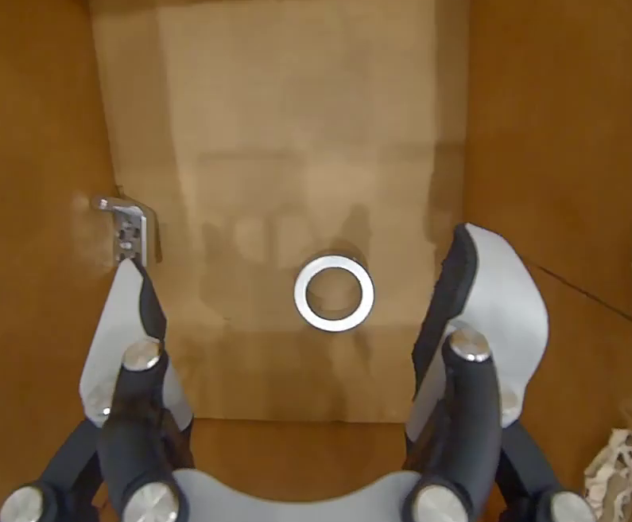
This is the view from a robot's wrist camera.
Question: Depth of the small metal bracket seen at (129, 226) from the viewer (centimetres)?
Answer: 23 centimetres

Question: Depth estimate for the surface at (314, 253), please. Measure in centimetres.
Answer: 25 centimetres

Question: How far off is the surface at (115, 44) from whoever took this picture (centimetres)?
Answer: 22 centimetres

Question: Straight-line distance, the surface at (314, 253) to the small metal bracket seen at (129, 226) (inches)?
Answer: 5 inches

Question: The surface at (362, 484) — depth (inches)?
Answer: 9 inches

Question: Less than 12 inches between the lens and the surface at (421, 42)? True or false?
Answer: true

